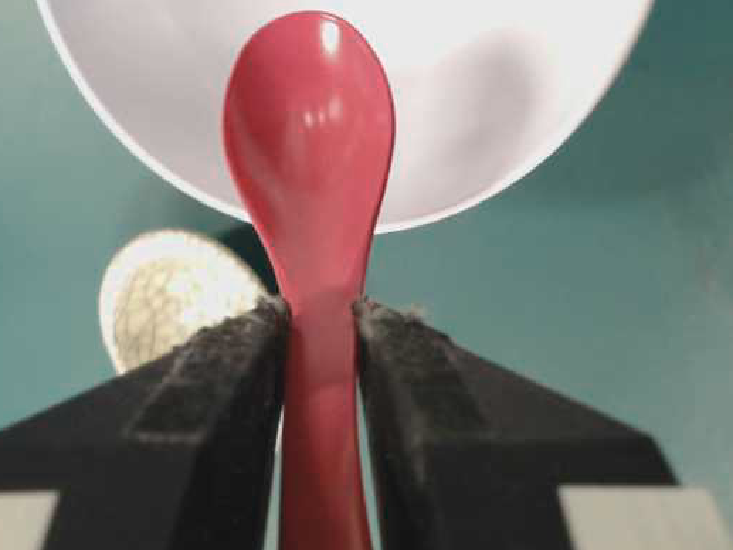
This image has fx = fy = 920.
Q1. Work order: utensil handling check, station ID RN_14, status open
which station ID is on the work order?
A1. RN_14

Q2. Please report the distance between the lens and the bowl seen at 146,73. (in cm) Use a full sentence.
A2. From the look of it, the bowl seen at 146,73 is 24 cm from the camera.

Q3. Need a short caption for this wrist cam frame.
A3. A gripper holds a red spoon over the edge of a white bowl.

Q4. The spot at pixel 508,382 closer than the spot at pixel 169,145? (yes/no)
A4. Yes.

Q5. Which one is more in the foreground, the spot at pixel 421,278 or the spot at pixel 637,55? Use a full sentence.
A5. From the camera's viewpoint, the closer of the spot at pixel 421,278 and the spot at pixel 637,55 is the spot at pixel 637,55.

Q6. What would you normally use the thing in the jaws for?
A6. It's normally used for scooping, stirring or eating food.

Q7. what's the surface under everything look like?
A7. It's a plain teal or blue-green surface.

